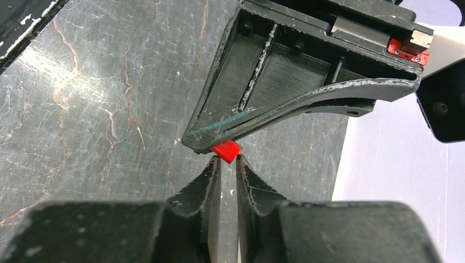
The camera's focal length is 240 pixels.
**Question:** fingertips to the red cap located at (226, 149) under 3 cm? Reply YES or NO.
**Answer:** YES.

